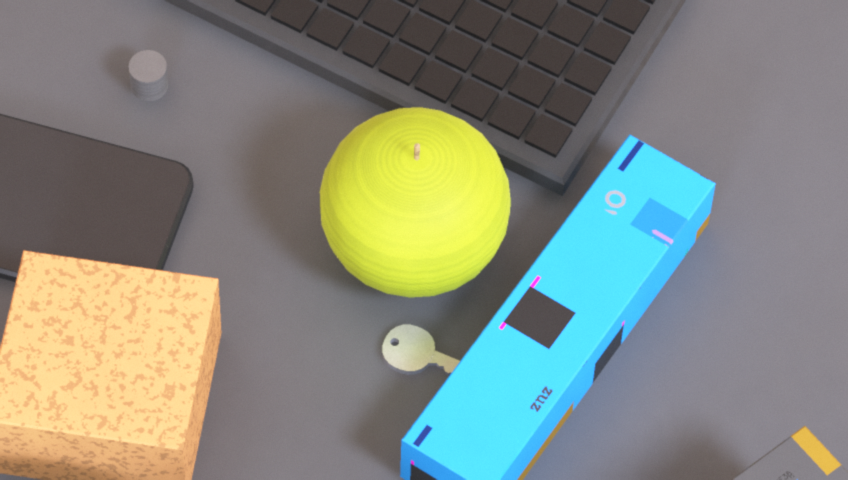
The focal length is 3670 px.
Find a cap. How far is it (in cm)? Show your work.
Position in the image: (148, 75)
Edges: (148, 50), (148, 100)
Size in pixels = 100 - 50 = 50 px
Physical size ≈ 2.3 cm
Depth = focal length × physical size / size in pixels = 3670 × 2.3 / 50 = 168.8 cm
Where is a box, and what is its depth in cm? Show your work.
Position in the image: (561, 321)
Edges: (510, 294), (605, 365)
Size in pixels = √((605 - 510)² + (365 - 294)²) = 119 px
Physical size ≈ 5.4 cm
Depth = focal length × physical size / size in pixels = 3670 × 5.4 / 119 = 166.5 cm
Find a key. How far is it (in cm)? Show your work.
Position in the image: (414, 351)
Edges: (402, 372), (432, 339)
Size in pixels = √((432 - 402)² + (372 - 339)²) = 45 px
Physical size ≈ 2.1 cm
Depth = focal length × physical size / size in pixels = 3670 × 2.1 / 45 = 171.3 cm
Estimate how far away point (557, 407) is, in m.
1.577
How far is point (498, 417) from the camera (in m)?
1.565
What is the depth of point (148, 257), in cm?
163.3
